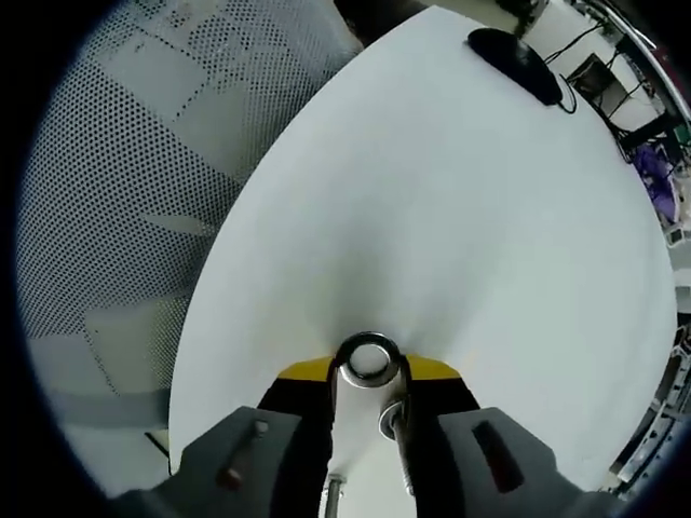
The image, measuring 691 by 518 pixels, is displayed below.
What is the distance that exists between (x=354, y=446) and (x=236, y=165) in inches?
9.31

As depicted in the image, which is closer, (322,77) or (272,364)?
(272,364)

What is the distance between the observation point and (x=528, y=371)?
122 millimetres

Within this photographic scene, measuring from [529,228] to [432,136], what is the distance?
0.094 meters

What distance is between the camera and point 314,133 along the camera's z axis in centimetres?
13.6

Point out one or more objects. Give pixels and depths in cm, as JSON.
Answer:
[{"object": "washer", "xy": [369, 359], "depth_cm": 12.5}]

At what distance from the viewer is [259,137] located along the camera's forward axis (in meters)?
0.152

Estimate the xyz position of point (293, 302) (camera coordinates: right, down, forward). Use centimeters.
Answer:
(-3.9, 2.6, 13.1)

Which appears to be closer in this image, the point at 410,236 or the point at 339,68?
the point at 410,236

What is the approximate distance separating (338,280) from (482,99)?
18.4 cm

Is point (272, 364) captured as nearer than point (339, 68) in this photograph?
Yes

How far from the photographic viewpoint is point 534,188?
0.424 feet

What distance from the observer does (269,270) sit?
0.434 ft

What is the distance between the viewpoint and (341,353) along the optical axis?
0.406ft

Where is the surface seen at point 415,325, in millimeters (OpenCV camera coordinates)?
(33, 39, 128)

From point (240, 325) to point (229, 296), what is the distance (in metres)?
0.021

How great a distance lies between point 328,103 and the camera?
13.8 cm

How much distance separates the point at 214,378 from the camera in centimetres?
13.0
